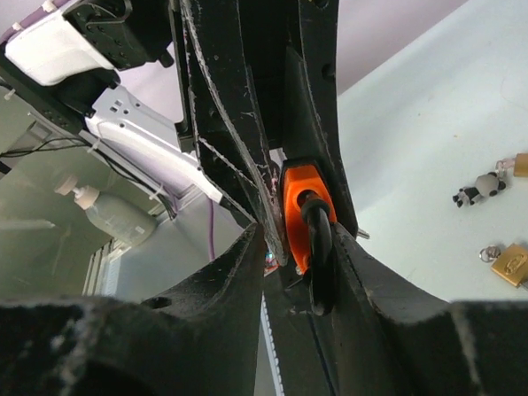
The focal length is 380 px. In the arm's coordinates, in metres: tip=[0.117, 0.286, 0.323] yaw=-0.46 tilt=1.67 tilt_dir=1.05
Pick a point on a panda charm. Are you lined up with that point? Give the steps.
Panda charm: at (490, 185)
Going straight down, the gripper lands at: (299, 232)
Error right in the picture: about 0.085 m
Error up in the picture: about 0.224 m
Picture right, in the arm's axes = (cos(yaw), sin(yaw)) = (cos(-0.46), sin(-0.46)) = (0.896, -0.444)
Picture up, in the arm's axes = (-sin(yaw), cos(yaw)) = (0.444, 0.896)
Move = error right * picture right + error up * picture up = 0.085 * (0.896, -0.444) + 0.224 * (0.444, 0.896) = (0.176, 0.163) m
New position = tip + move = (0.117, 0.286) + (0.176, 0.163) = (0.293, 0.449) m
Length of the move = sqrt(0.176^2 + 0.163^2) = 0.240 m
Lined up (within 0.02 m)? 0.240 >= 0.02, so no
